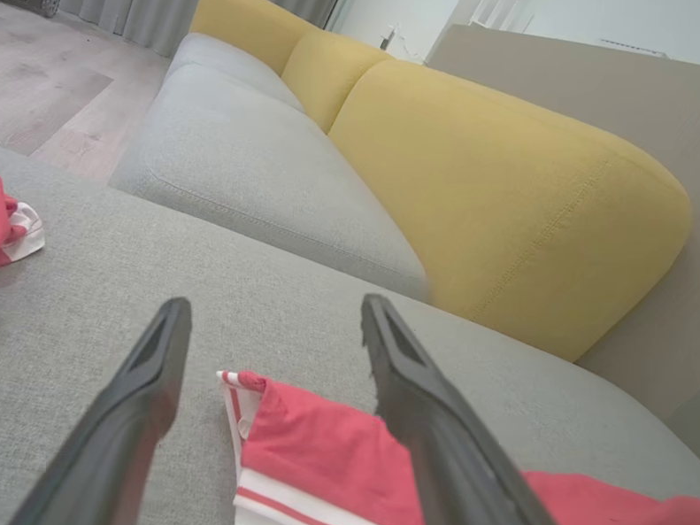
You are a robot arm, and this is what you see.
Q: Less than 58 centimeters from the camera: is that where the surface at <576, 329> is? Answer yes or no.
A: no
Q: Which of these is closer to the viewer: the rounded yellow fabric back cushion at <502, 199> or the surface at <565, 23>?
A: The rounded yellow fabric back cushion at <502, 199> is the nearer one.
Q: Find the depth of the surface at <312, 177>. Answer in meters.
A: It's about 0.818 meters away.
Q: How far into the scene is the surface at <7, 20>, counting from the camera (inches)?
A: Roughly 76.1 inches from the viewpoint.
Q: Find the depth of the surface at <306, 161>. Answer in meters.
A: Estimated at 0.907 meters.
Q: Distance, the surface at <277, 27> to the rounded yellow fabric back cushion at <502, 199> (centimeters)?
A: roughly 228.3 centimeters
